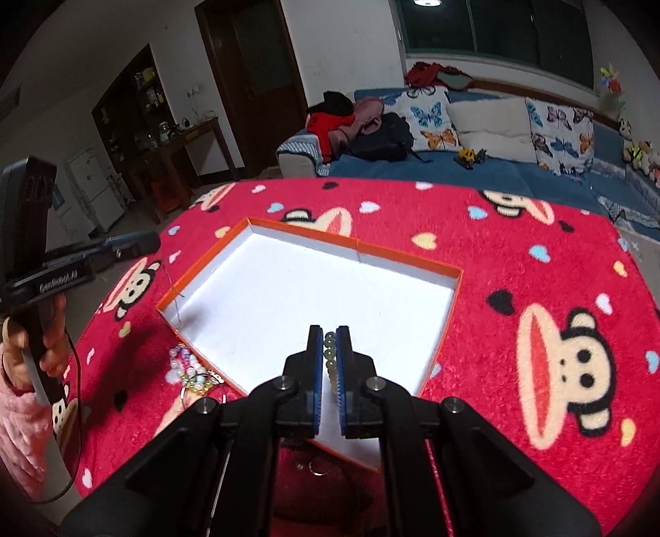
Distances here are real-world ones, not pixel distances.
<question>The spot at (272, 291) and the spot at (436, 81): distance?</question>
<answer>about 5.9 feet</answer>
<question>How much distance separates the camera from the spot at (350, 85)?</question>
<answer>about 5.1 feet</answer>
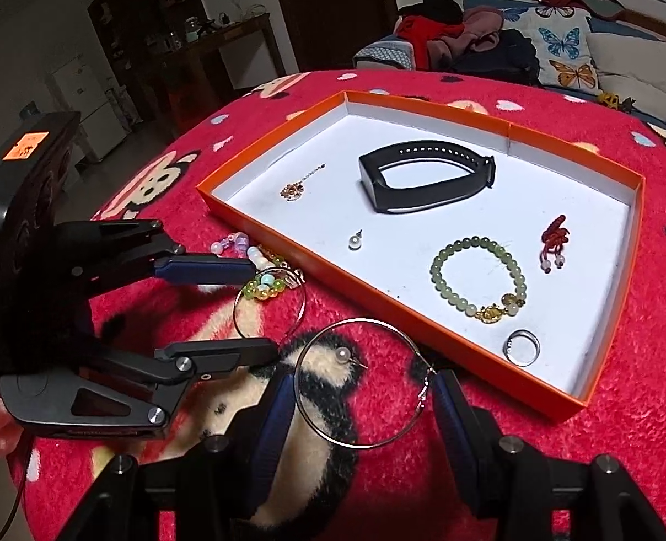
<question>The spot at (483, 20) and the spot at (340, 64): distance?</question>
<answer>about 4.3 feet</answer>
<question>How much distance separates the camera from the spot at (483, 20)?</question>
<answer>about 3.5 feet</answer>
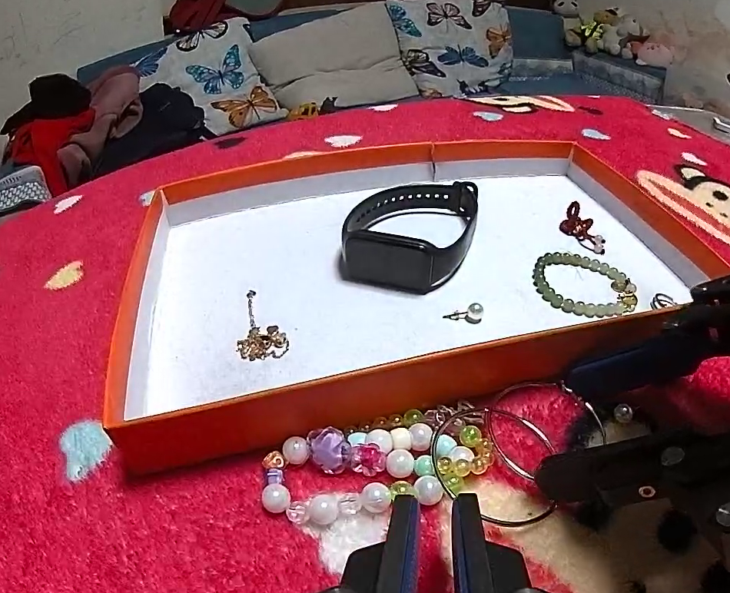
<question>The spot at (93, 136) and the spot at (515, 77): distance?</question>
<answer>about 5.8 feet</answer>
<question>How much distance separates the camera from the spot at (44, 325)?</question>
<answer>about 0.8 feet</answer>
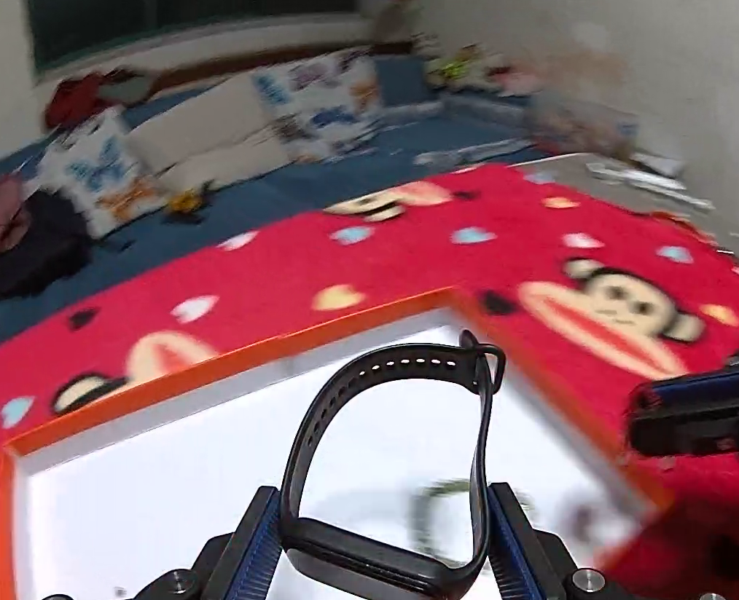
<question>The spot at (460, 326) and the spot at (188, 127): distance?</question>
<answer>about 5.2 feet</answer>
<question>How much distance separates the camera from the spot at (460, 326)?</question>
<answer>about 0.9 feet</answer>
